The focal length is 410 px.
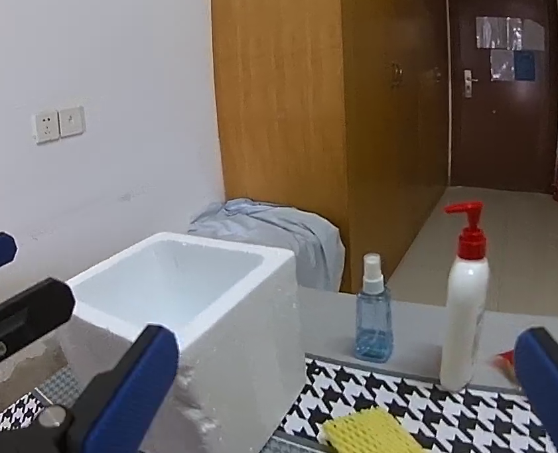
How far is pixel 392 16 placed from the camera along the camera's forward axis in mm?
1762

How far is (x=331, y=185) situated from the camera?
152.9 cm

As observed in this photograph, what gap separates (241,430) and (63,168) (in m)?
1.086

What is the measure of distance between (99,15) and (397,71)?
1.454 metres

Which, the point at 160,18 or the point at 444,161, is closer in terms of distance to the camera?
the point at 160,18

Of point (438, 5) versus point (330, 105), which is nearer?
point (330, 105)

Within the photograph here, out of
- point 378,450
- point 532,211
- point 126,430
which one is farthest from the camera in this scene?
point 532,211

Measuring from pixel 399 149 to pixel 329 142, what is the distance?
29.24 inches

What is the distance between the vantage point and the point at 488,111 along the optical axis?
10.704 feet

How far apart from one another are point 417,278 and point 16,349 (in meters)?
2.181

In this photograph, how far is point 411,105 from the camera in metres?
2.221

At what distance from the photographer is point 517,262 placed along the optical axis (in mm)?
2110

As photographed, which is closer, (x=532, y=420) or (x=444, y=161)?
(x=532, y=420)

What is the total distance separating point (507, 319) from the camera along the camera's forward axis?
1.550ft

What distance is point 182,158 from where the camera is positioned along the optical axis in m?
1.557

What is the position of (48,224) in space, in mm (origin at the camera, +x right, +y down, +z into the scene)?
(-706, 0, 1095)

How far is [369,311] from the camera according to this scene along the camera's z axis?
1.411 feet

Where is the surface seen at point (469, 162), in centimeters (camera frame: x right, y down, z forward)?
(179.0, -61.0, 351.5)

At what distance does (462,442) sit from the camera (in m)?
0.309

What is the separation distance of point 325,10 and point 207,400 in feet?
4.523

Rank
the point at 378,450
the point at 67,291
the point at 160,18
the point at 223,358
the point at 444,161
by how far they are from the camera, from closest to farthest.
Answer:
1. the point at 67,291
2. the point at 223,358
3. the point at 378,450
4. the point at 160,18
5. the point at 444,161

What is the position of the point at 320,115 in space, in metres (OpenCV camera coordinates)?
(0.148, -0.407, 1.454)

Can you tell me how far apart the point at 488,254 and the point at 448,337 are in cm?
221.6
